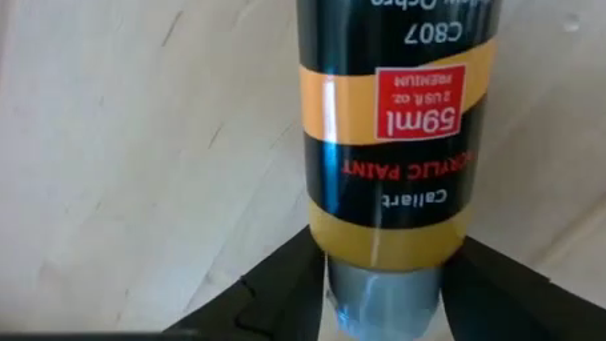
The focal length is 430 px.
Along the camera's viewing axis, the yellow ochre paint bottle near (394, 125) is 2.5 inches out.
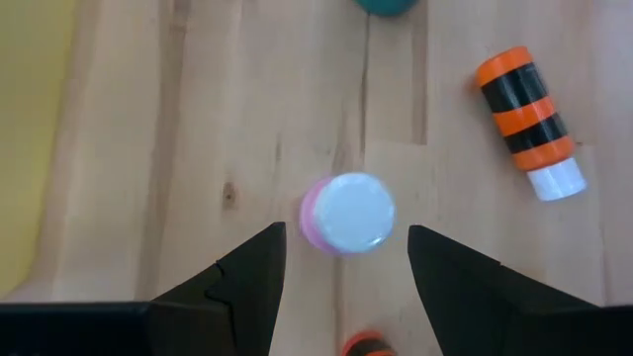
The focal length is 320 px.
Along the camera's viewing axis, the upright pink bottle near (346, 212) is 4.0 inches out.
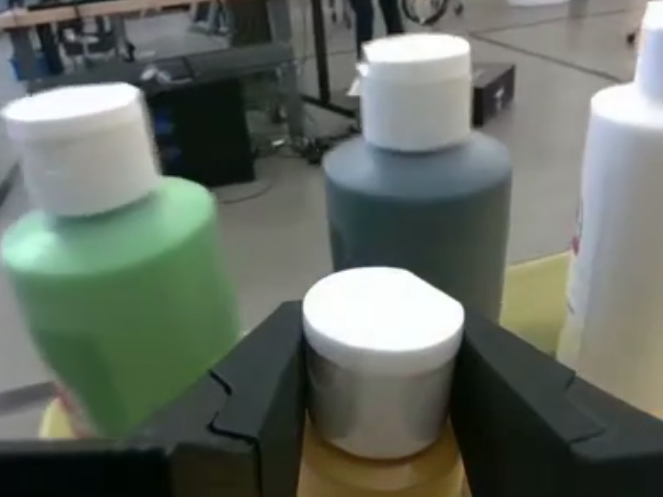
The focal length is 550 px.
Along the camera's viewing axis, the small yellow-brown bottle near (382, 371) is 3.3 inches out.
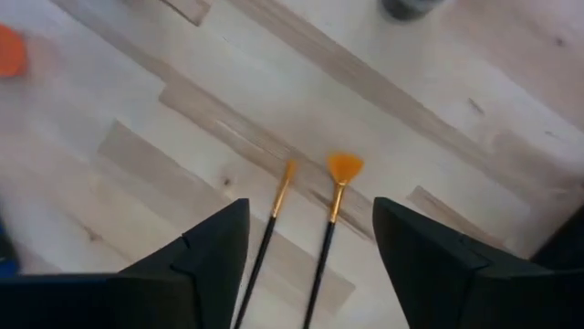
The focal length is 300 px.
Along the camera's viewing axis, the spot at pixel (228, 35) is 7.7 inches out.
